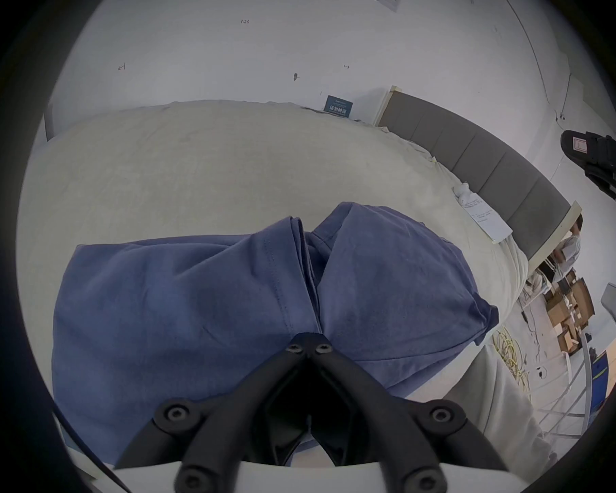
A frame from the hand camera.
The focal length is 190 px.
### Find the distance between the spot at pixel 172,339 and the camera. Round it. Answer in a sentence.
Its depth is about 10 cm.

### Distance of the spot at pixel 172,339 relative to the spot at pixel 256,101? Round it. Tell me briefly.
roughly 116 cm

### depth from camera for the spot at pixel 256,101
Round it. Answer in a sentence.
The camera is 84 cm from the spot at pixel 256,101.

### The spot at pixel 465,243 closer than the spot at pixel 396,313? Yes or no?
no

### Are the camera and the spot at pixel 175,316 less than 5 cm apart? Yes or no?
no

